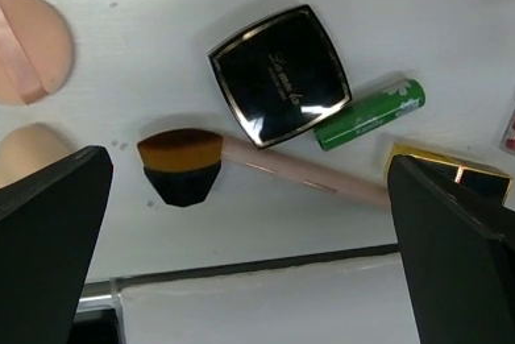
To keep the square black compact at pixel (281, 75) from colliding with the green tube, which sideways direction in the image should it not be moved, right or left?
right

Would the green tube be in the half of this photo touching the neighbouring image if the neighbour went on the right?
yes

